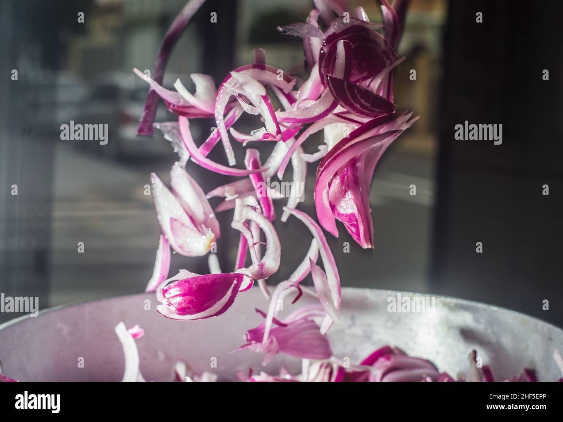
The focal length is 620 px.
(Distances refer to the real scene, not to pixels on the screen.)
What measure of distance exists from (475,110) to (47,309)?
5.98ft

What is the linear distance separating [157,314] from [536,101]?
1722mm

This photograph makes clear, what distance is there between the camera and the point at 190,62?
1914 millimetres

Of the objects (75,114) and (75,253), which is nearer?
(75,114)

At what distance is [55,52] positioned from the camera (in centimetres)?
163

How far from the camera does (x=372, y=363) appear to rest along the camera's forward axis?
28.0 inches

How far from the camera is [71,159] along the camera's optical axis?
9.27 feet

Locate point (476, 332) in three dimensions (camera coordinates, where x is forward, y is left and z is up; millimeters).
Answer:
(714, -224, -140)

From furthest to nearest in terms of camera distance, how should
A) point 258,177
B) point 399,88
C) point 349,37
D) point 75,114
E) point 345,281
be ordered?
point 345,281 → point 75,114 → point 399,88 → point 258,177 → point 349,37

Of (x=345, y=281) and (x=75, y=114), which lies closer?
(x=75, y=114)

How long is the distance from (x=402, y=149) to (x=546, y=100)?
0.88 metres

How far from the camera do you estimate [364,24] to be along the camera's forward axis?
0.54 m

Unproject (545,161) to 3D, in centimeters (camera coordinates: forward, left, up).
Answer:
(207, -87, 16)

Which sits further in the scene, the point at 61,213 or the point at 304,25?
the point at 61,213

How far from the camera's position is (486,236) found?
2218 mm

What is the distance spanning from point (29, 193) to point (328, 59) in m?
1.21

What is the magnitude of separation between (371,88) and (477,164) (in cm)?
179

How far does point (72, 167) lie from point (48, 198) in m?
1.35

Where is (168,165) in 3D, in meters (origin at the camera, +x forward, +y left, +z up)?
(2.52, 0.46, 0.18)

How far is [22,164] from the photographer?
1.48 m

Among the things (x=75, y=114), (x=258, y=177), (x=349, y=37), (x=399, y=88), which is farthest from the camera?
(x=75, y=114)

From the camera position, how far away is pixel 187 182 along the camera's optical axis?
618 mm
